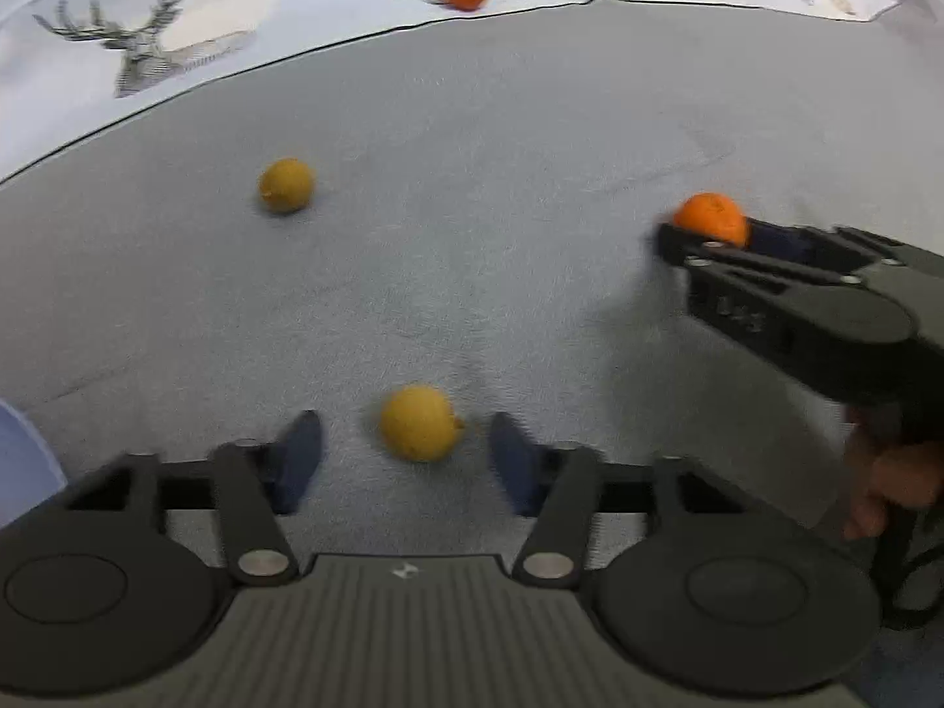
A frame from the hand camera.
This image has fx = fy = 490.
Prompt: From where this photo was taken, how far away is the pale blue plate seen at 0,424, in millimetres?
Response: Approx. 141 millimetres

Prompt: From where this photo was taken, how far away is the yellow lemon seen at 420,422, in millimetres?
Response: Approx. 146 millimetres

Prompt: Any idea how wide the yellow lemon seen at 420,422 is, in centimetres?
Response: Approx. 2.8 centimetres

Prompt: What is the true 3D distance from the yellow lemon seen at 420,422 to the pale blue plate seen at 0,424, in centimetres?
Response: Approx. 17.2 centimetres

